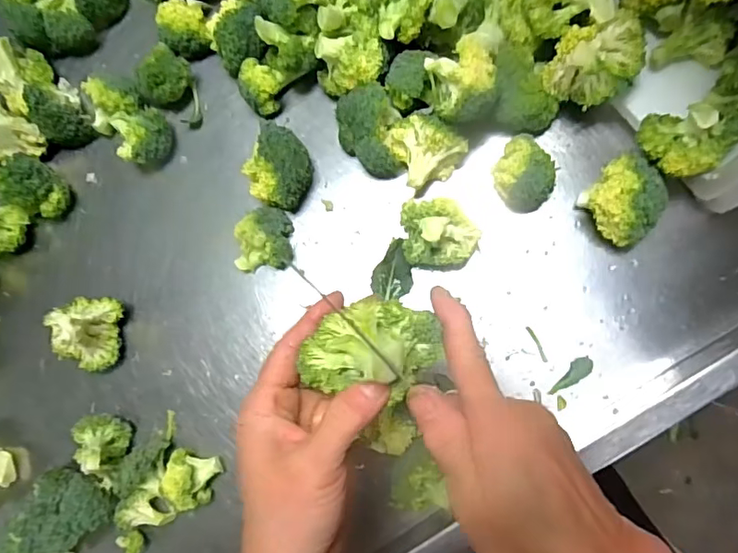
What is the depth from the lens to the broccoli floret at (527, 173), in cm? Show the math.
Opposite edges: (503, 150), (549, 197)
Physical span across the view ~ 5.4 cm
Span in pixels = sqrt((549 - 503)**2 + (197 - 150)**2) = 66 px
Focal length ~ 540 px
Depth = focal length * physical span / span in pixels = 540 * 5.4 / 66 = 44.2 cm
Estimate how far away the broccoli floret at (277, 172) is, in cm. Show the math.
Opposite edges: (291, 130), (261, 201)
Physical span across the view ~ 6.6 cm
Span in pixels = sqrt((291 - 261)**2 + (201 - 130)**2) = 77 px
Depth = focal length * physical span / span in pixels = 540 * 6.6 / 77 = 46.3 cm
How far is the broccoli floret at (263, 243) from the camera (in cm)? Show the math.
Opposite edges: (256, 208), (255, 270)
Physical span across the view ~ 5.4 cm
Span in pixels = sqrt((256 - 255)**2 + (270 - 208)**2) = 62 px
Depth = focal length * physical span / span in pixels = 540 * 5.4 / 62 = 47.0 cm
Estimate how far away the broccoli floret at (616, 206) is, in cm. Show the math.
Opposite edges: (596, 231), (658, 170)
Physical span across the view ~ 6.8 cm
Span in pixels = sqrt((658 - 596)**2 + (231 - 170)**2) = 87 px
Depth = focal length * physical span / span in pixels = 540 * 6.8 / 87 = 42.2 cm
